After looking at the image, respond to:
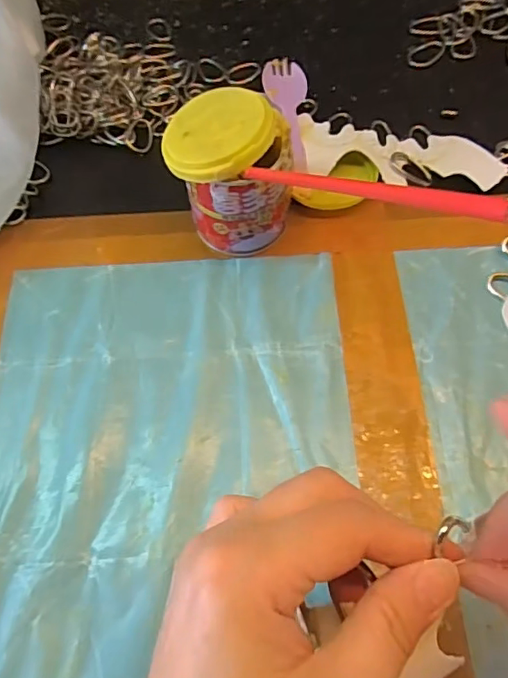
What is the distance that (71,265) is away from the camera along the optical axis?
360 mm

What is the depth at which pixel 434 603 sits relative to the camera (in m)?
0.158

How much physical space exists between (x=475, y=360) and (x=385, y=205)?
0.122 metres

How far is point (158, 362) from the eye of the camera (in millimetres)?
325

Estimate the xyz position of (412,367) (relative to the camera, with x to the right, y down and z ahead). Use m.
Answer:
(0.093, 0.017, 0.315)

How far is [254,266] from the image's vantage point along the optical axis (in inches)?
13.74

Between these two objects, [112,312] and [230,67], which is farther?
[230,67]

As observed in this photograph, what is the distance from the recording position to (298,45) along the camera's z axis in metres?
0.437

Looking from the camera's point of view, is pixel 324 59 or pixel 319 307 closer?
pixel 319 307

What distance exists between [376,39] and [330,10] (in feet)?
0.174

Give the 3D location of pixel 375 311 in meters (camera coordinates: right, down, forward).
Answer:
(0.075, -0.017, 0.331)

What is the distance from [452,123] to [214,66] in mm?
191

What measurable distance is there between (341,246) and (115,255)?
151 millimetres

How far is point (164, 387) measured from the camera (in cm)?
32.0

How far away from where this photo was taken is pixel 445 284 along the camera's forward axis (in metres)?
0.336

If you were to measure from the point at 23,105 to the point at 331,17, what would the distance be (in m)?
0.266

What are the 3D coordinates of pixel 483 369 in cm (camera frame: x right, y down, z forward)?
(13.4, 1.8, 31.2)

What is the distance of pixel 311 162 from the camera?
14.43 inches

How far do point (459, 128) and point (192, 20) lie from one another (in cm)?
24.3

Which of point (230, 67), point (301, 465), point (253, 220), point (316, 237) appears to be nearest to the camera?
point (301, 465)

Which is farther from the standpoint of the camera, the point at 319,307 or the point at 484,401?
the point at 319,307

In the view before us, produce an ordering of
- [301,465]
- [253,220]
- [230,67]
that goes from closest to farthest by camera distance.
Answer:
[301,465]
[253,220]
[230,67]

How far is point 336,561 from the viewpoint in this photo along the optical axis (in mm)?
152
